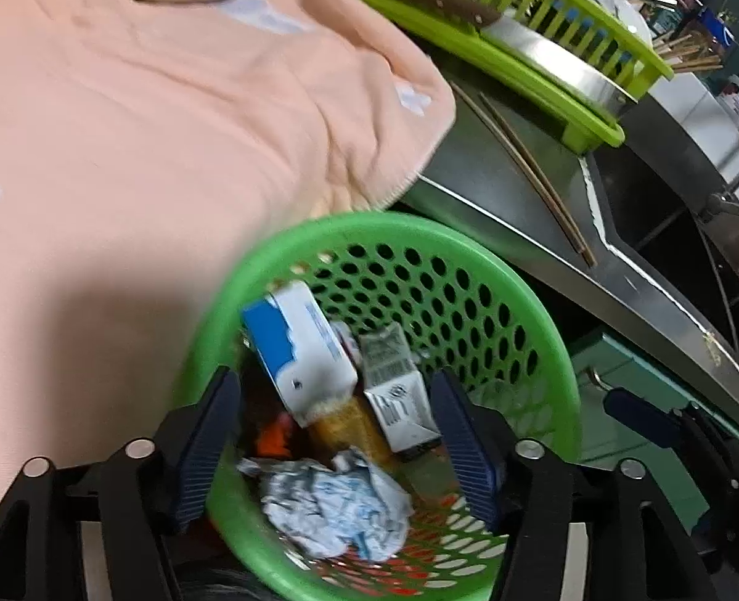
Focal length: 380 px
The peach towel at (85, 124) lies at roughly 17 cm from the camera.
The estimated depth of the round green perforated basket at (394, 230) from the camera is 27 cm.
The distance between the camera and the spot at (106, 389) comes out to 12 cm.
The peach towel at (85, 124) and the round green perforated basket at (394, 230) sit about 23 cm from each other.
